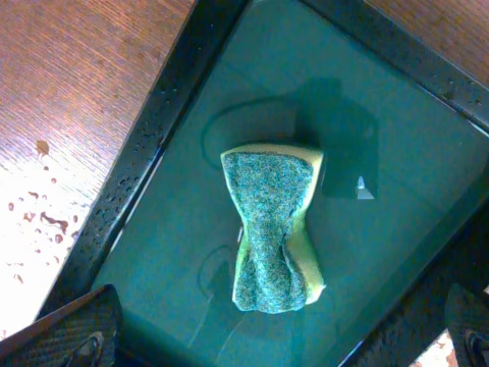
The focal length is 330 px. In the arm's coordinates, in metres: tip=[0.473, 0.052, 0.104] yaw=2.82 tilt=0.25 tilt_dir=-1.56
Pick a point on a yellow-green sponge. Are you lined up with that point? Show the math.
Yellow-green sponge: pixel (270, 169)
Going straight down, the gripper lands at: (297, 213)
Gap right in the image ~ -0.013 m
Gap up in the image ~ 0.024 m
Image right, in the arm's axes = (cos(yaw), sin(yaw)) = (cos(2.82), sin(2.82)) = (-0.949, 0.316)
Image up, in the arm's axes = (-sin(yaw), cos(yaw)) = (-0.316, -0.949)
Move = gap right * image right + gap up * image up = -0.013 * (-0.949, 0.316) + 0.024 * (-0.316, -0.949) = (0.005, -0.027) m
Goal = tip + move = (0.473, 0.052) + (0.005, -0.027) = (0.478, 0.025) m
Distance to move = sqrt(0.005**2 + (-0.027)**2) = 0.027 m
Lined up (within 0.02 m)? 0.027 >= 0.02, so no
